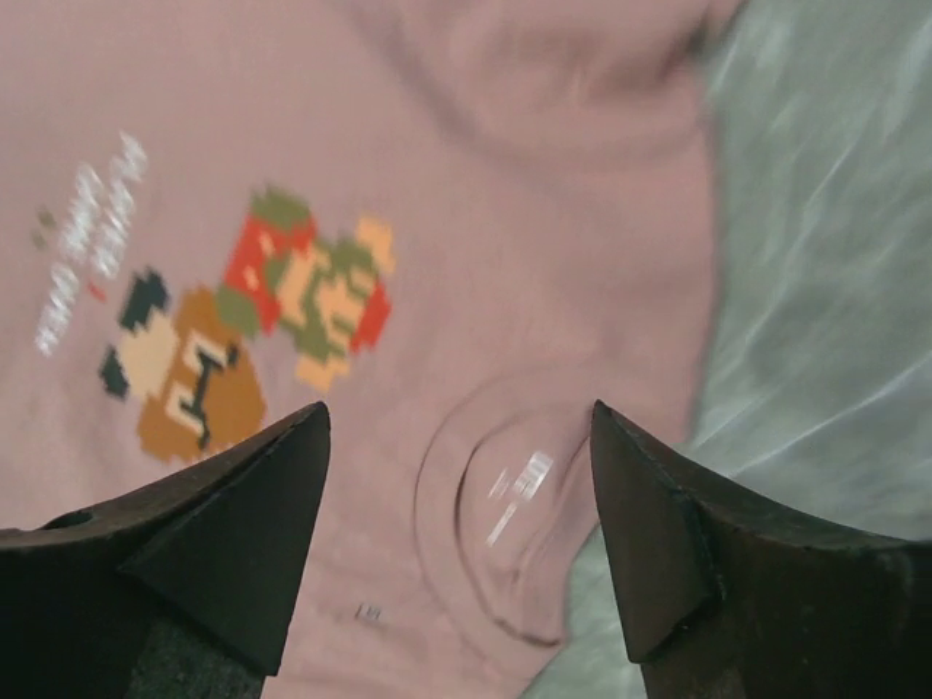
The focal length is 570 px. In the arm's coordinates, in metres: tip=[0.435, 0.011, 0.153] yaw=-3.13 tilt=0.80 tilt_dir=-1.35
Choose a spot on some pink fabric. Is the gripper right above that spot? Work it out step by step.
Pink fabric: pixel (418, 214)
Spot straight below the gripper: (533, 355)
Gap right in the image ≈ -0.061 m
Gap up in the image ≈ 0.073 m
Image right, in the arm's axes = (cos(yaw), sin(yaw)) = (cos(-3.13), sin(-3.13)) = (-1.000, -0.012)
Image up, in the arm's axes = (-sin(yaw), cos(yaw)) = (0.012, -1.000)
Move = gap right · image right + gap up · image up = -0.061 · (-1.000, -0.012) + 0.073 · (0.012, -1.000) = (0.062, -0.072) m
New position = tip + move = (0.435, 0.011) + (0.062, -0.072) = (0.497, -0.061) m
Length of the move = √(0.062² + (-0.072)²) = 0.095 m
Lined up (within 0.02 m)? 0.095 ≥ 0.02, so no
